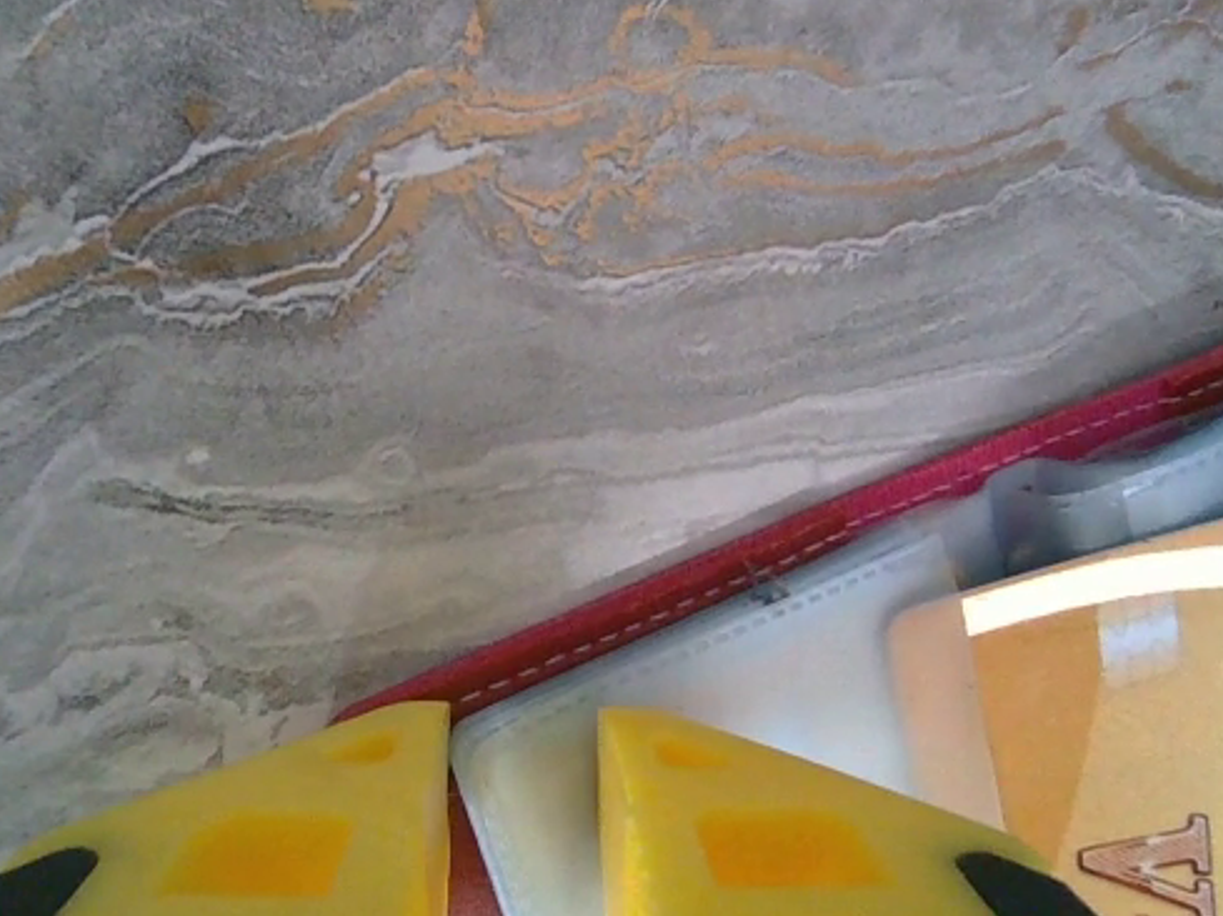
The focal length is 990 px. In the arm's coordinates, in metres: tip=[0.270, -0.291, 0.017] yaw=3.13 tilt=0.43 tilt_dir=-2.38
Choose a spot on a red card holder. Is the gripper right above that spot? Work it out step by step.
Red card holder: at (488, 674)
Spot straight below the gripper: (520, 750)
Gap right in the image ≈ -0.002 m
Gap up in the image ≈ 0.006 m
Image right, in the arm's axes = (cos(yaw), sin(yaw)) = (cos(3.13), sin(3.13)) = (-1.000, 0.012)
Image up, in the arm's axes = (-sin(yaw), cos(yaw)) = (-0.012, -1.000)
Move = gap right × image right + gap up × image up = -0.002 × (-1.000, 0.012) + 0.006 × (-0.012, -1.000) = (0.002, -0.006) m
New position = tip + move = (0.270, -0.291) + (0.002, -0.006) = (0.272, -0.297) m
Length of the move = √(0.002² + (-0.006)²) = 0.006 m
Lined up (within 0.02 m)? 0.006 < 0.02, so yes
